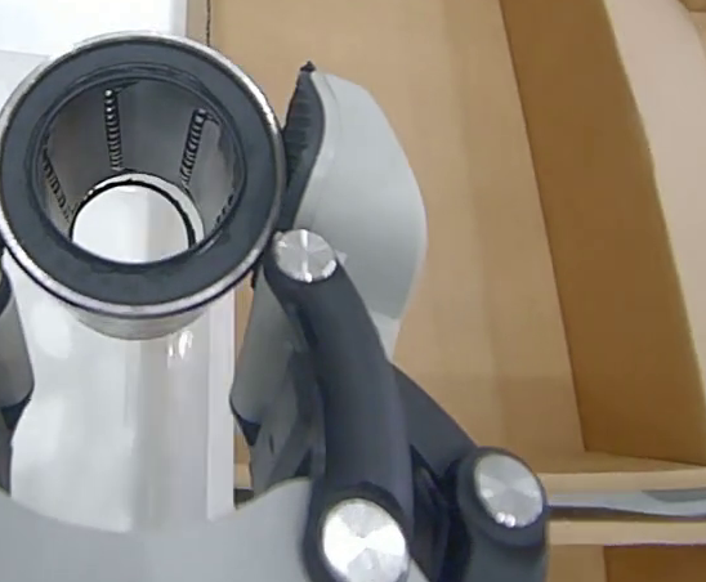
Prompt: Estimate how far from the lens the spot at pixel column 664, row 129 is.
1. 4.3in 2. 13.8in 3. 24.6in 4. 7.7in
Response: 2

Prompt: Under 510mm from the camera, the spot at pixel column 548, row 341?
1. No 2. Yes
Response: 2

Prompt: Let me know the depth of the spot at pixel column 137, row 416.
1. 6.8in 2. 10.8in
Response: 2

